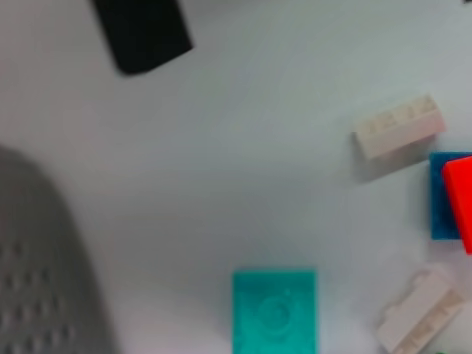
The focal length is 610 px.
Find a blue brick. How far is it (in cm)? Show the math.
Pixel: (273, 301)
Endpoints: (233, 313), (316, 313)
Span in pixels = 316 - 233 = 83 px
Real span ≈ 3.1 cm
Depth = focal length × real span / span in pixels = 610 × 3.1 / 83 = 22.8 cm
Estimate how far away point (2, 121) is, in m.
0.265
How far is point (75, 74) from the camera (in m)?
0.263
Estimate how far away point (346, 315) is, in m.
0.232
